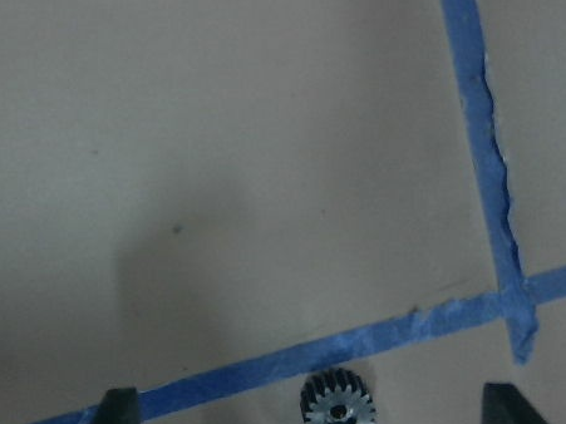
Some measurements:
can u tell if the small grey bearing gear located at 338,409 is left or right of gripper Right
In its own camera frame, must the tool tip rise or drop to point straight at the small grey bearing gear located at 338,409? Down
